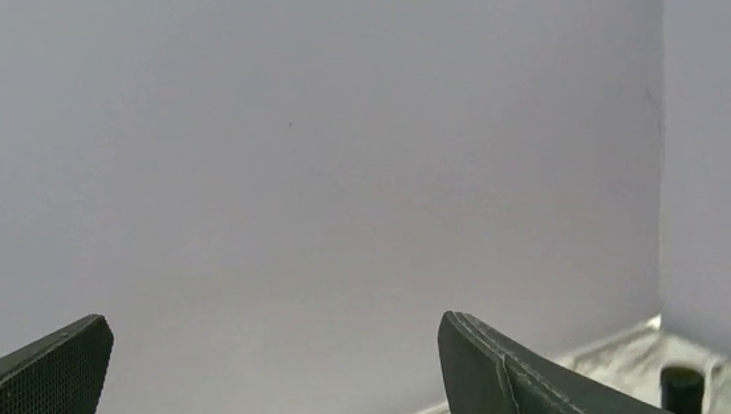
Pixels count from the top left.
depth from camera for point [442, 155]
=> 33.4 in
From where this photo was taken, how far away is point [163, 320]?
=> 28.4 in
I'd like the distance from the camera to point [425, 268].
=> 34.4 in
what depth is point [299, 350] at
=> 32.0 in
What's the distance to point [77, 270] from the camera position?
=> 26.2 in
What's the length of the vector from point [77, 270] to point [121, 323]?
=> 3.5 in
the depth at point [121, 323]?
=> 27.6 in
